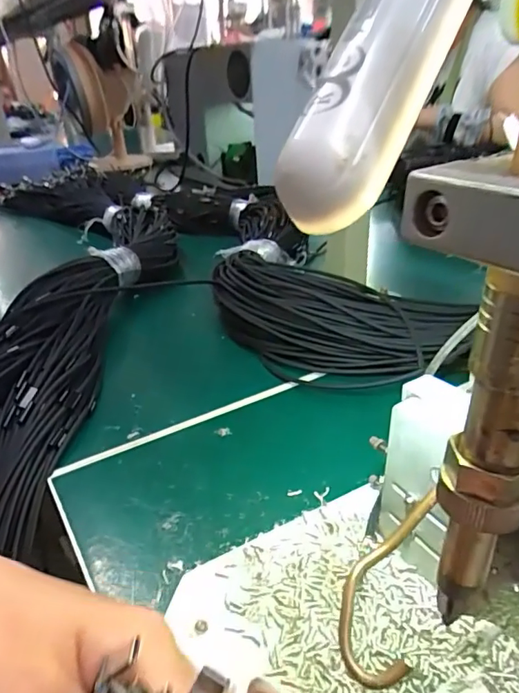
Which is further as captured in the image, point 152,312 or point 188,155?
point 188,155

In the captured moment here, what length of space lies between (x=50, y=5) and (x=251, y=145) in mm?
782

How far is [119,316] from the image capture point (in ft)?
2.021

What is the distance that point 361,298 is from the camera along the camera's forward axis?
1.543 ft

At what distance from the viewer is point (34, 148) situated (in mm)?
1380

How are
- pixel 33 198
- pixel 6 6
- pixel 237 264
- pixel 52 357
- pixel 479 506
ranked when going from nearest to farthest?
pixel 479 506 → pixel 52 357 → pixel 237 264 → pixel 33 198 → pixel 6 6

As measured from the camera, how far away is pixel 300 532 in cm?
27.8

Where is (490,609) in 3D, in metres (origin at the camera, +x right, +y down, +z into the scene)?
(0.072, 0.082, 0.162)

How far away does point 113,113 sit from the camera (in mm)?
1549

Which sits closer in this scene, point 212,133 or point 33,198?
point 33,198

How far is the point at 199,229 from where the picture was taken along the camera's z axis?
868 mm

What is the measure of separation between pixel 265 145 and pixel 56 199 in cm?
45.0

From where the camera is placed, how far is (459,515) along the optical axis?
0.118m

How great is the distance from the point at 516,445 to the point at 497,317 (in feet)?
0.102

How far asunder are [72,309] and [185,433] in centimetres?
20.1

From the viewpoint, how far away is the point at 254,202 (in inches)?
32.25

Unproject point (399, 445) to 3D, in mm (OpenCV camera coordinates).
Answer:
(64, 46, 237)

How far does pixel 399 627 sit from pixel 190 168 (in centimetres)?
120.1

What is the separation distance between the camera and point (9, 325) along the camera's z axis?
45.1 centimetres

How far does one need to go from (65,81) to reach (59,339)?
1.146 m

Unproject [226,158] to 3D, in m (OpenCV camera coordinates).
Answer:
(-0.079, -0.442, 1.221)

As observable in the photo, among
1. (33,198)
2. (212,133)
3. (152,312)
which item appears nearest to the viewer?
(152,312)

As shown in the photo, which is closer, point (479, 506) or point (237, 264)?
point (479, 506)
